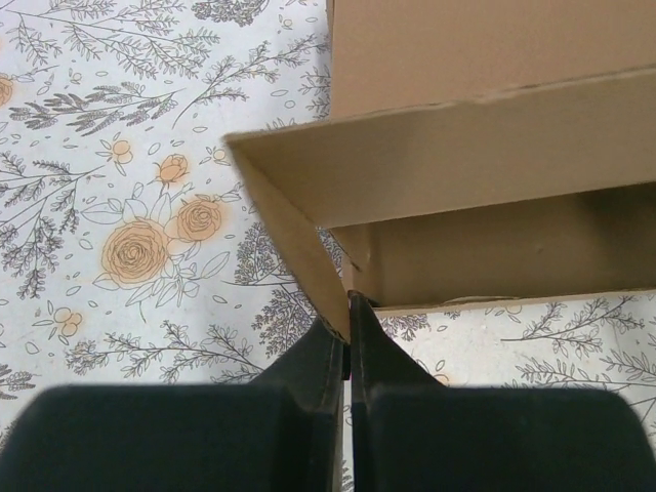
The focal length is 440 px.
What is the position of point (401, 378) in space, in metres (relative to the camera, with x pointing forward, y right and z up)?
(0.080, 0.014, -0.024)

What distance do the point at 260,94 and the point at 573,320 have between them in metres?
0.23

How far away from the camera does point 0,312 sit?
0.851ft

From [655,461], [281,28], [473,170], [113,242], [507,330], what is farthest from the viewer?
[281,28]

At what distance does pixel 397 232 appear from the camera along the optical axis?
0.801 ft

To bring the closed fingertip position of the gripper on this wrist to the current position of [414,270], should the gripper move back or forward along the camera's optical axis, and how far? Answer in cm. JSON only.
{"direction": "forward", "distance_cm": 8.9}

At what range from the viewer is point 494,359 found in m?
0.23

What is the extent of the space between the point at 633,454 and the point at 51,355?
0.28 metres

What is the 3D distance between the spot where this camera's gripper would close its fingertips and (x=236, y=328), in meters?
0.11

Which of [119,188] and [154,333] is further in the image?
[119,188]

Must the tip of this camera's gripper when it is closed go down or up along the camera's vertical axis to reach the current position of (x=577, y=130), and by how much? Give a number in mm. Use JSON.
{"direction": "up", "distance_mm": 47}

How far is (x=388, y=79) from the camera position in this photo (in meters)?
0.18

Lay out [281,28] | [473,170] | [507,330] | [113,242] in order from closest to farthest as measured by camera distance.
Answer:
1. [473,170]
2. [507,330]
3. [113,242]
4. [281,28]

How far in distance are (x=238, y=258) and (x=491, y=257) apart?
142 mm

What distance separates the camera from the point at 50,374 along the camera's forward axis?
0.25 metres

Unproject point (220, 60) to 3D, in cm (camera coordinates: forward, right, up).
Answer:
(30.3, -7.2, 12.5)

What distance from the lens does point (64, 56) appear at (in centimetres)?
31.4

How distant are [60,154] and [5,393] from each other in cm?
14.4

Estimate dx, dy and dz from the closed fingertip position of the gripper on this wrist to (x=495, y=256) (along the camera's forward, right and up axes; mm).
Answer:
(84, 83, 14)

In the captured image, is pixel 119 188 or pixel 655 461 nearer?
pixel 655 461

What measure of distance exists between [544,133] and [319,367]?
0.07m

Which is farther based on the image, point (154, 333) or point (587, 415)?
point (154, 333)

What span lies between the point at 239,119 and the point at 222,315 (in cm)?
12.5

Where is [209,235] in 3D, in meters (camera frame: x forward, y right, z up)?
(0.263, -0.069, 0.006)

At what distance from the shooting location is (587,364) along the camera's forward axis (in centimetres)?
22.1

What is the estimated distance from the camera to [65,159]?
0.945 feet

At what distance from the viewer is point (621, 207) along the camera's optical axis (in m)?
0.23
